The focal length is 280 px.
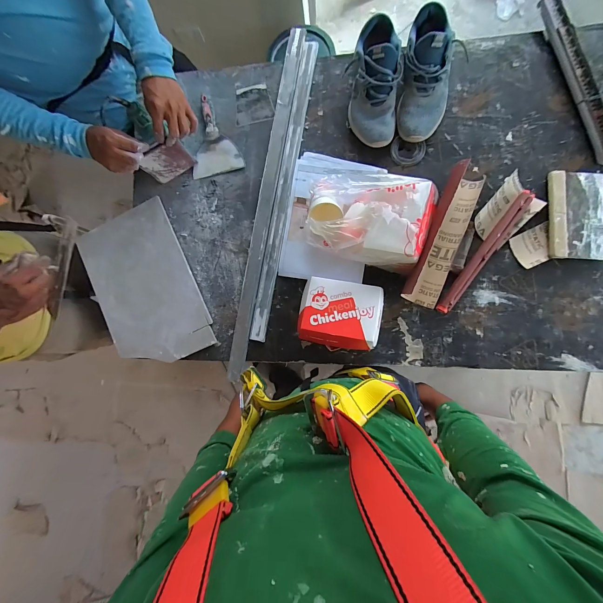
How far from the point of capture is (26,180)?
1.71 metres

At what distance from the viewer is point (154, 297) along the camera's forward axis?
72.8cm

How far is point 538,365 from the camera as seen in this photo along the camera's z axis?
0.61m

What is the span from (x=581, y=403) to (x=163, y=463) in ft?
6.84

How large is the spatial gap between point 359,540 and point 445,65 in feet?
2.70

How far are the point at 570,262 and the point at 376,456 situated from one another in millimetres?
671

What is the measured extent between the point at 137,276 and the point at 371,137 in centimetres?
67.6

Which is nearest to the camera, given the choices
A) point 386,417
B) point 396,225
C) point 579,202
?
point 386,417

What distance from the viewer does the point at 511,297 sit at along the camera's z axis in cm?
62.7

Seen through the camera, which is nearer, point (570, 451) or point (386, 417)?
point (386, 417)

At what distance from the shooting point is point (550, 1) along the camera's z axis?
611 millimetres

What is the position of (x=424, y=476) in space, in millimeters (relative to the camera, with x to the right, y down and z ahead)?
(112, 160, 254)

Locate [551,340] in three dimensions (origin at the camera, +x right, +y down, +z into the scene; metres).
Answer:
(0.548, 0.086, 0.608)

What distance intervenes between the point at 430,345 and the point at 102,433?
1891 mm

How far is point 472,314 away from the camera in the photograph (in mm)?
632

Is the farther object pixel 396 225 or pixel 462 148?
pixel 462 148

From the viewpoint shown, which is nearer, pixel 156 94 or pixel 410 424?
pixel 410 424

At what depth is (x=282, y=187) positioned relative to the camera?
0.69 m

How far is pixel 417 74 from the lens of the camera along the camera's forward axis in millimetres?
597

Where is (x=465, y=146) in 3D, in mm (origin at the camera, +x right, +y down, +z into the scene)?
(387, -367, 657)

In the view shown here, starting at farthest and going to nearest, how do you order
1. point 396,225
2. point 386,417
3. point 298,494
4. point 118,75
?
point 118,75 → point 396,225 → point 386,417 → point 298,494

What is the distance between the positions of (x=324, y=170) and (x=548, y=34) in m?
0.59

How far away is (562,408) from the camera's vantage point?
4.151ft
